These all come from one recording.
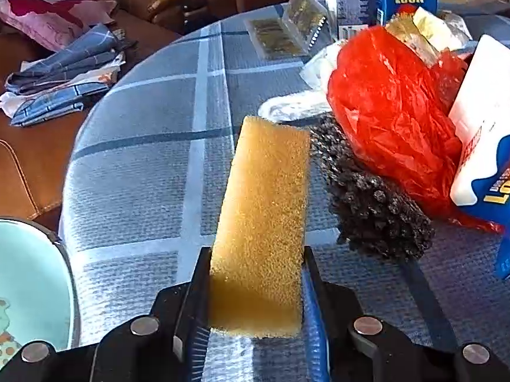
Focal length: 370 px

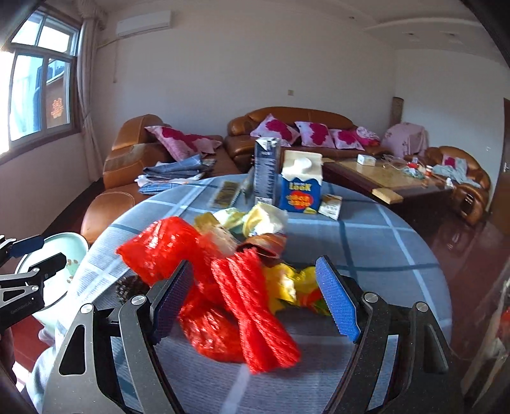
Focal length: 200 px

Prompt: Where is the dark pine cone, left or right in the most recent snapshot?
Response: left

